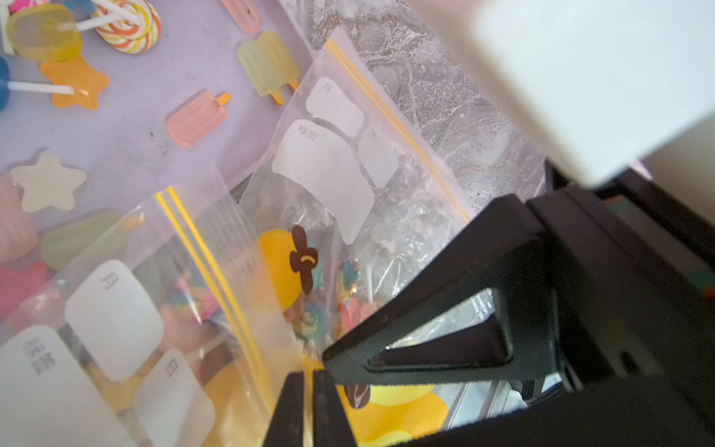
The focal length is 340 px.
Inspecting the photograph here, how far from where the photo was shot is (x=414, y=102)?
0.854 feet

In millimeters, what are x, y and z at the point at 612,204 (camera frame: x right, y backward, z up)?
(65, -99, 5)

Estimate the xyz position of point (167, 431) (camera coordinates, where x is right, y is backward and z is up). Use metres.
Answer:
(-0.051, -0.089, -0.052)

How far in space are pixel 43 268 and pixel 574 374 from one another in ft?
0.591

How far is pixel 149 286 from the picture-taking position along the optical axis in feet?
0.301

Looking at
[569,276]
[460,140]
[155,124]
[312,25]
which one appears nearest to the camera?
[569,276]

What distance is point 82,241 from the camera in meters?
0.117

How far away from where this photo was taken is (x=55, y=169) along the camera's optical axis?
0.110 m

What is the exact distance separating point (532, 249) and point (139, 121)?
0.152 meters

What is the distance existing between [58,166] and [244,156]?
76 millimetres

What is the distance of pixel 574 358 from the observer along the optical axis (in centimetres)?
12.2

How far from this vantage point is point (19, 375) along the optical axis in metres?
0.073

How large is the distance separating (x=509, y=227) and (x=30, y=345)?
0.130 m

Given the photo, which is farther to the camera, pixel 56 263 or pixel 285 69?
pixel 285 69

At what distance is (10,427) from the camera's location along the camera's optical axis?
69mm

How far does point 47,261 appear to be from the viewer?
10.9cm

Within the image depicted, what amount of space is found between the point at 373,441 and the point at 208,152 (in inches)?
5.44

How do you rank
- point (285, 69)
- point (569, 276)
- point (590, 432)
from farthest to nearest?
1. point (285, 69)
2. point (569, 276)
3. point (590, 432)

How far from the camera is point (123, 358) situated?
8.5 cm

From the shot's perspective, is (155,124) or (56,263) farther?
(155,124)

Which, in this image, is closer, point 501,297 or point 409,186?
point 501,297

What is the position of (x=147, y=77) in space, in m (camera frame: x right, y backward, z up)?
(-0.094, -0.137, 0.062)

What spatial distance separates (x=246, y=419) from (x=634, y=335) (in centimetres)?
10.1
